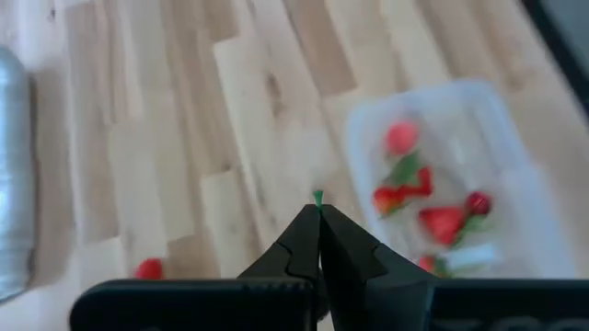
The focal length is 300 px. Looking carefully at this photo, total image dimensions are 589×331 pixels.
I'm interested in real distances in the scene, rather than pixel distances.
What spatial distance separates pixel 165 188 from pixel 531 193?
33.7 cm

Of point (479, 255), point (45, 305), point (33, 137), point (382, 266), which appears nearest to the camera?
point (382, 266)

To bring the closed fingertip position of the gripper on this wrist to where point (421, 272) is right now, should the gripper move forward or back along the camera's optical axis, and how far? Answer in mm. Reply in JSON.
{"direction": "back", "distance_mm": 49}

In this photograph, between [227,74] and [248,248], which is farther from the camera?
[227,74]

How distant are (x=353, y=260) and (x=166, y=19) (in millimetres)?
376

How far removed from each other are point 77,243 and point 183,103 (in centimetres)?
17.3

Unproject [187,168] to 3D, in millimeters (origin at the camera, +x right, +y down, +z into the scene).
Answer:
(-109, 1, 297)

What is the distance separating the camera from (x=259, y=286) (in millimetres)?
34

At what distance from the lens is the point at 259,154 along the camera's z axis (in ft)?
0.961

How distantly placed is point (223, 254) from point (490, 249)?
23.4cm

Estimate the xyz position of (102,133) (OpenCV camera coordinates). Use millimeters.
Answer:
(-207, -37, 315)

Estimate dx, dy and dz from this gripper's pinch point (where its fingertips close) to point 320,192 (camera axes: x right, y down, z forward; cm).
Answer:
(1.2, 0.3, 16.4)

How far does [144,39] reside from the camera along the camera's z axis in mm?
339

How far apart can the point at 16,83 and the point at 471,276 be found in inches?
19.05

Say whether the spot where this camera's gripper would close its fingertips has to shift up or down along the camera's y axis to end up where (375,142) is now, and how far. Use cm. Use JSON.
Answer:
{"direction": "up", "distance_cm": 4.3}

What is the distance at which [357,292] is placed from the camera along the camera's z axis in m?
0.063

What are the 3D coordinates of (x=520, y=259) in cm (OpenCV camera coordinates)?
(18.8, 7.7, 24.8)

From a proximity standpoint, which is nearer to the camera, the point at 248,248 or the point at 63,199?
the point at 248,248

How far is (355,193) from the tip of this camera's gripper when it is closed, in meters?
0.171

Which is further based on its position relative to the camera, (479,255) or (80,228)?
(80,228)

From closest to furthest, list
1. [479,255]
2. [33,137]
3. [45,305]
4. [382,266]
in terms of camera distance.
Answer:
[382,266] < [479,255] < [45,305] < [33,137]

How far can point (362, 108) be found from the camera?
294 mm

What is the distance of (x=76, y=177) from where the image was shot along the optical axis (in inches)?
12.04

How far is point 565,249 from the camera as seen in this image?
0.247 m

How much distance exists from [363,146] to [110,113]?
270mm

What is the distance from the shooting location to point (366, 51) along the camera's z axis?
308mm

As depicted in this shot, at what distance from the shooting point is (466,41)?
0.978 ft
